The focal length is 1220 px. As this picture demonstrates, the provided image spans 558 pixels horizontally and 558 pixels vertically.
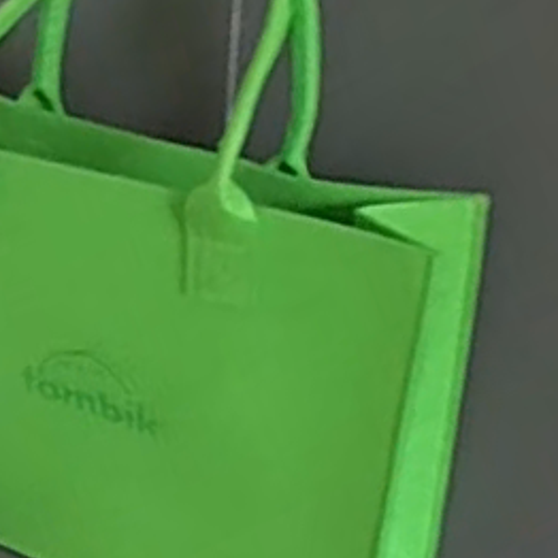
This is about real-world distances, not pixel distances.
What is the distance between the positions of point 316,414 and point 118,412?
121 millimetres

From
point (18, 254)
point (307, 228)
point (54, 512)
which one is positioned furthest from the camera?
point (54, 512)

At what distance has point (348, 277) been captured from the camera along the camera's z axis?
1.807 feet

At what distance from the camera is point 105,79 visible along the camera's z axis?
0.738 metres

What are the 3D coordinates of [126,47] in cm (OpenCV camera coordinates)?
(-8.9, -13.5, 71.9)

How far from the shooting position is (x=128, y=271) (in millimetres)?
604

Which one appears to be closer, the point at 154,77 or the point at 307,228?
the point at 307,228

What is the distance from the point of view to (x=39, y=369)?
2.165 feet

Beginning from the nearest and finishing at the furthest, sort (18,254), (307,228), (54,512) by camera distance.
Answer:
(307,228), (18,254), (54,512)

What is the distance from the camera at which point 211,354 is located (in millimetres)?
608

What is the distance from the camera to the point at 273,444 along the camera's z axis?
0.613 meters

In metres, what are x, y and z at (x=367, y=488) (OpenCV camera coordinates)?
(0.043, 0.102, 0.593)

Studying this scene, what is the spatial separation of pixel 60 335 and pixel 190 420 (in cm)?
8.4

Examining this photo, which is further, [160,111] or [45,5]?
[160,111]

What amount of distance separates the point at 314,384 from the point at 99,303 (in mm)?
123

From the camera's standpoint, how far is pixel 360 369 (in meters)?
0.567

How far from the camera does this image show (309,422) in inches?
23.48

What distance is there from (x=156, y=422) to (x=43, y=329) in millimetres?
79

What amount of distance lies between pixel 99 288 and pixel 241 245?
9.4 centimetres

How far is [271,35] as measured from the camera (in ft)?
1.818

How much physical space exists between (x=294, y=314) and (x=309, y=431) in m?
0.063

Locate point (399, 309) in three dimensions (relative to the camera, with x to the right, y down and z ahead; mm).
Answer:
(52, 14, 546)

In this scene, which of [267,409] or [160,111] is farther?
[160,111]
